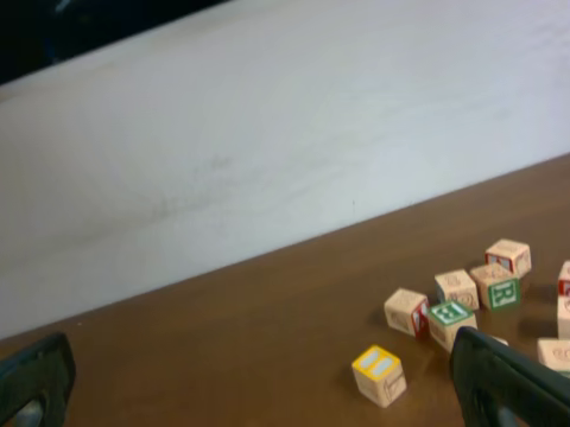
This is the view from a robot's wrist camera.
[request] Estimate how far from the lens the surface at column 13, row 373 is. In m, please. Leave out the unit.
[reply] 0.071
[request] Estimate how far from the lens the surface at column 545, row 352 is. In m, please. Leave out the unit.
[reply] 0.290
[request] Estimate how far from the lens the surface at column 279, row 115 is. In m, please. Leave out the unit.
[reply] 0.595
